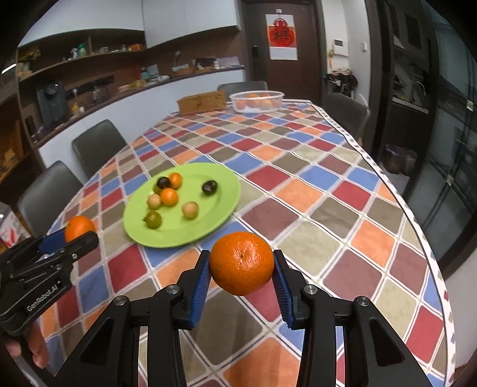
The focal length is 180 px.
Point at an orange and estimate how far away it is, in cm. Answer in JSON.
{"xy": [241, 260], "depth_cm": 10.0}
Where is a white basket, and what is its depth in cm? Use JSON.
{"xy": [269, 101], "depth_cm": 71.2}
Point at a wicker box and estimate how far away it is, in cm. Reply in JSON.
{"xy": [211, 101], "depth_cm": 84.3}
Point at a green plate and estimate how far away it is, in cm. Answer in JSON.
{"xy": [176, 230], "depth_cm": 26.3}
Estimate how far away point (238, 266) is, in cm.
9.9
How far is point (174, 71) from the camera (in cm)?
162.6
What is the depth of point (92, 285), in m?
0.201
